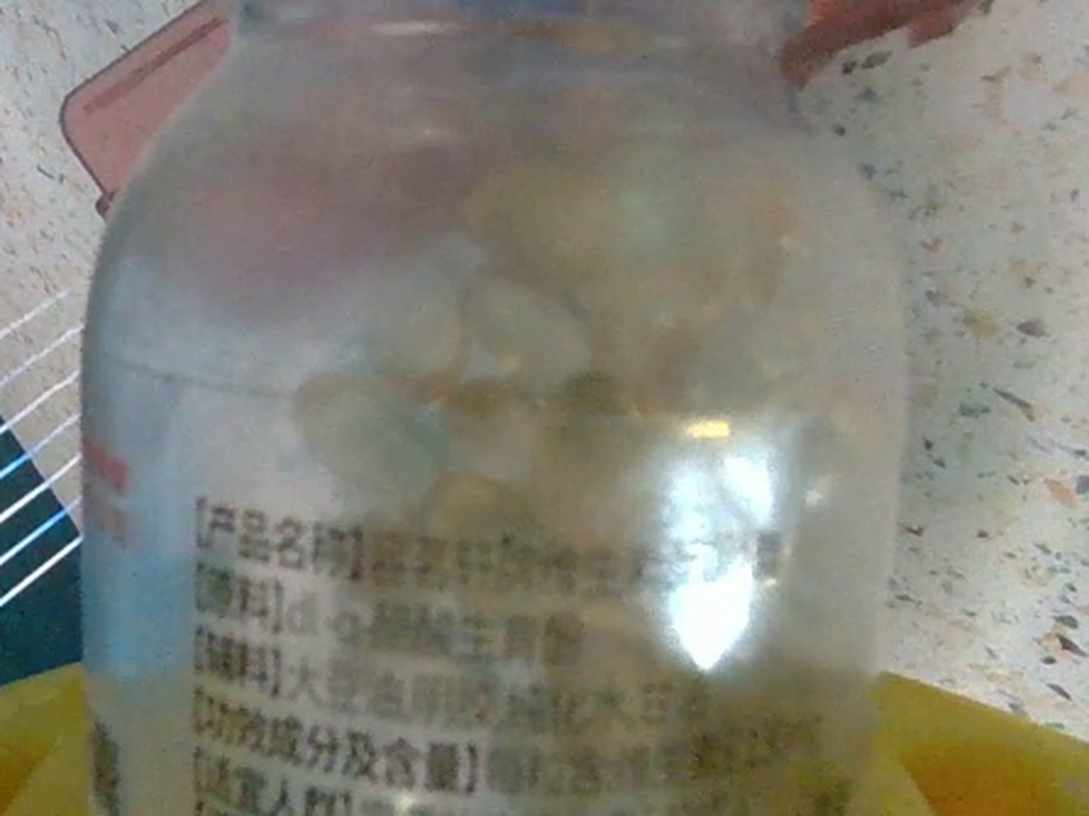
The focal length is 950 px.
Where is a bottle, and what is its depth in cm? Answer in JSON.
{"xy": [494, 367], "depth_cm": 4.8}
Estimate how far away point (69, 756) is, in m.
0.068
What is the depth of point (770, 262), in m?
0.053
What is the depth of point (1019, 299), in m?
0.087
